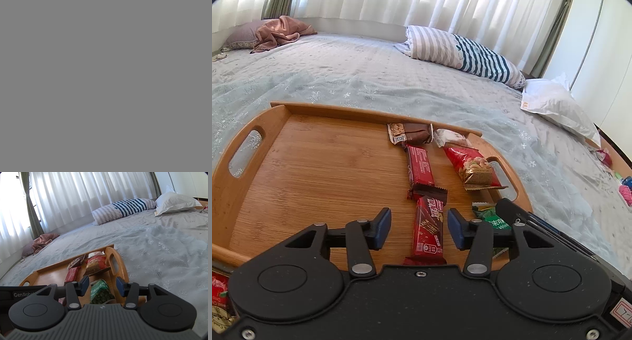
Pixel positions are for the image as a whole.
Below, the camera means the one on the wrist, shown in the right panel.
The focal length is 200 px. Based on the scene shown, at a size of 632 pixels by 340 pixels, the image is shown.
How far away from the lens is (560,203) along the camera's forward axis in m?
0.30

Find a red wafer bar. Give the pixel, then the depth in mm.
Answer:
(429, 230), 168 mm

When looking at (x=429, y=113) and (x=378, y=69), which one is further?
(x=378, y=69)

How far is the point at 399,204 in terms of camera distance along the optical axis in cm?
20.1

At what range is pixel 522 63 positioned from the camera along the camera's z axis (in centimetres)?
147.0

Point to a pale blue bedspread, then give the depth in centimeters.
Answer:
(343, 68), 50.9 centimeters

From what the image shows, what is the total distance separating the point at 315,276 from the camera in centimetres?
5.0

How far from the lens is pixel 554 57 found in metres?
1.24

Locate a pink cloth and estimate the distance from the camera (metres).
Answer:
(278, 34), 0.606 metres

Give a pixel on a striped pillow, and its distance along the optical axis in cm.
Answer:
(461, 57), 102.2 cm

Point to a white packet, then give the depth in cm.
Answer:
[448,136], 30.1 cm

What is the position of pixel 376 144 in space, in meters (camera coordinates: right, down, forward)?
(-0.061, -0.029, 0.262)

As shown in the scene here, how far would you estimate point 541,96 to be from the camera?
871mm

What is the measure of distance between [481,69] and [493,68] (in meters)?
0.13

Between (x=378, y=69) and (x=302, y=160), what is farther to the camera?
(x=378, y=69)

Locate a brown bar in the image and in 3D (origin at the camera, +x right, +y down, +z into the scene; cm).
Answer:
(412, 133), at (-1.3, -4.6, 28.4)

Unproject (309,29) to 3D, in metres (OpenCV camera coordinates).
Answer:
(-0.797, -0.966, 0.969)

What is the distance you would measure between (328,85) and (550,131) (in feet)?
2.68

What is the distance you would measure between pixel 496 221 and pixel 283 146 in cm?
26.6

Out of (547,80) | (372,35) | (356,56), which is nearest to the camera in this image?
(356,56)

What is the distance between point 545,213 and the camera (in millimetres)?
267

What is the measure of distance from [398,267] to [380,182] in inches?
6.16

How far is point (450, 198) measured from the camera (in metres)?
0.23
